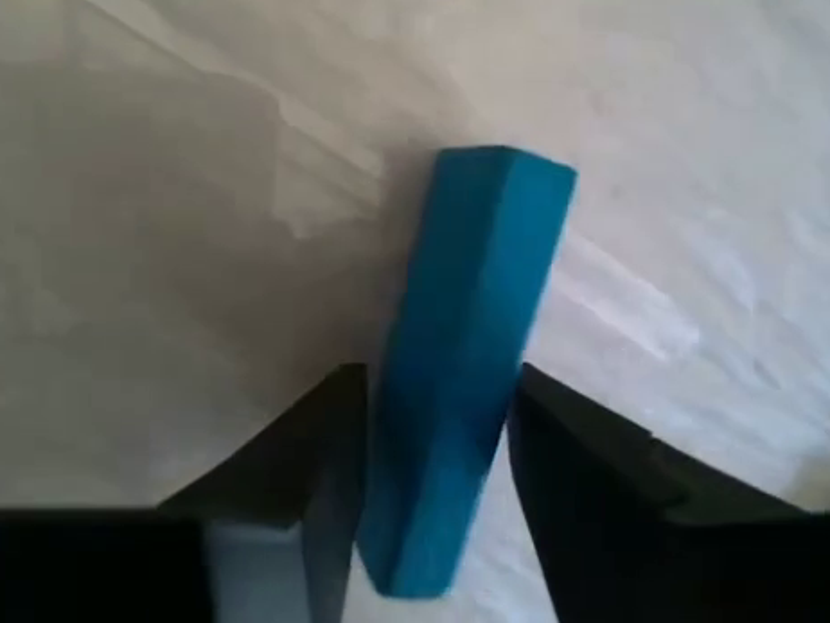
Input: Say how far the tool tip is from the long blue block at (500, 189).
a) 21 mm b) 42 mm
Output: b
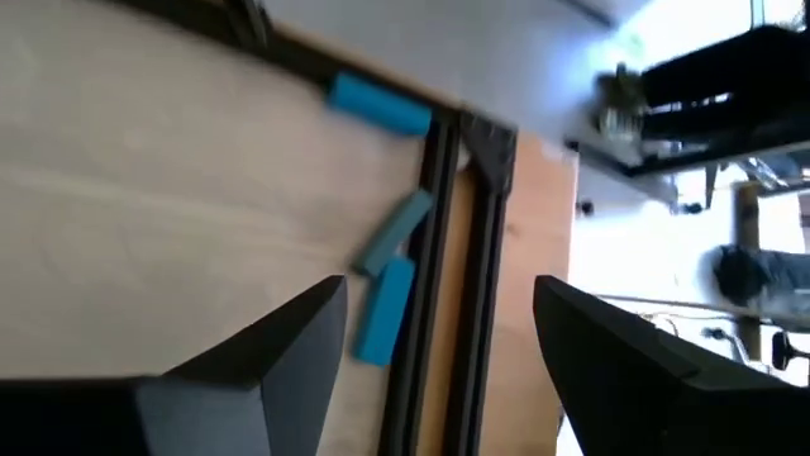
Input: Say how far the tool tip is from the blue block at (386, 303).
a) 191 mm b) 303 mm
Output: a
